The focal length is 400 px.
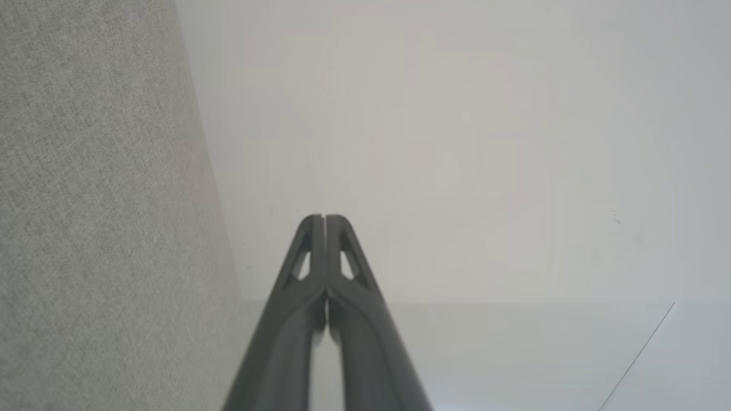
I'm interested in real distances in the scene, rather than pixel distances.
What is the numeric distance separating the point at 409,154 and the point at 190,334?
0.923 feet

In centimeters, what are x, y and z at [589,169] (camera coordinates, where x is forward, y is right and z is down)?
(44.8, 24.3, -4.0)

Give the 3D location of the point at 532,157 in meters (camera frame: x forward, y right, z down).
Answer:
(0.440, 0.179, -0.052)

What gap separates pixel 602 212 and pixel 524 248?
0.310 ft

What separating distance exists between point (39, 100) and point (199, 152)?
0.747 feet

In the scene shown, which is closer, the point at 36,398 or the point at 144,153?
the point at 36,398

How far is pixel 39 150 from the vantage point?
16.0 centimetres

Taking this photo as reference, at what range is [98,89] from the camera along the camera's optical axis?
208 mm

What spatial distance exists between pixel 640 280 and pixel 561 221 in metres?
0.167

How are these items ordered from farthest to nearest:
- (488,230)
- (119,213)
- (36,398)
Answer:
1. (488,230)
2. (119,213)
3. (36,398)

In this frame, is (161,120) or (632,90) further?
(632,90)

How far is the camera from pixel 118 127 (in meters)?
0.231

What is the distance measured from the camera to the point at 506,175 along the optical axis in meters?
0.452

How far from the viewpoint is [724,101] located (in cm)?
40.8

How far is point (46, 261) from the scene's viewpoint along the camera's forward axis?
0.164 metres

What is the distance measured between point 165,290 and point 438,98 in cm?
30.7

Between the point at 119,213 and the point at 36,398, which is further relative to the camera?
the point at 119,213

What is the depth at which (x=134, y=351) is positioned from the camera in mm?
239

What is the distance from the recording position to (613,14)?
1.206 feet

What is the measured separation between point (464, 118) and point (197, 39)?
27.9cm

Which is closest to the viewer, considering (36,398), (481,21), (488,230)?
(36,398)

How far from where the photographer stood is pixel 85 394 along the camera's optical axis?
190 mm

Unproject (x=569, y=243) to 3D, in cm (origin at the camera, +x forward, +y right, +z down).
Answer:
(50.2, 24.7, 4.5)
